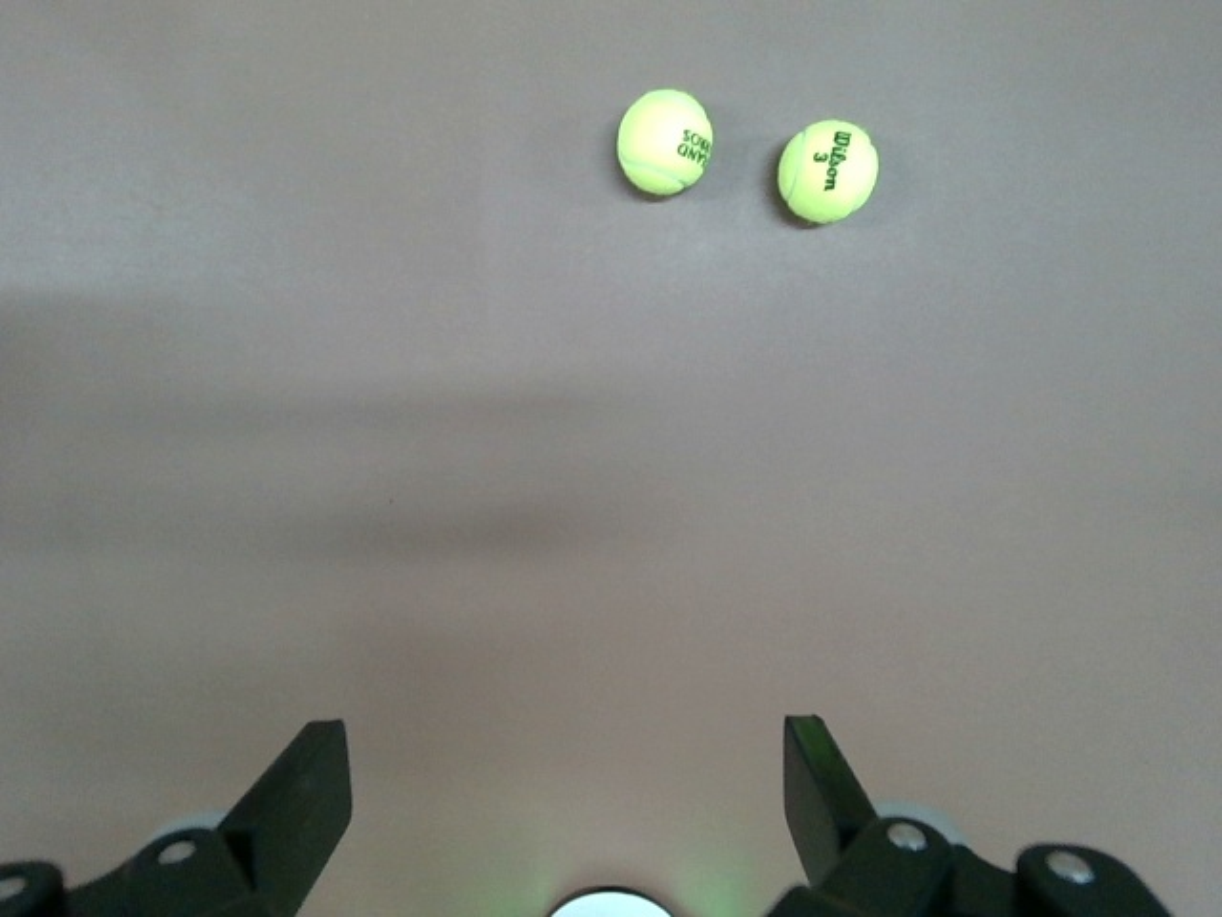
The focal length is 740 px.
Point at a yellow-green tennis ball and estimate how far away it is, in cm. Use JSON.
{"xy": [829, 163], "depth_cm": 50.5}
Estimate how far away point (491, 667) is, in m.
0.657
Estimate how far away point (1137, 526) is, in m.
0.613
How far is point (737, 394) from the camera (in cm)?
59.7
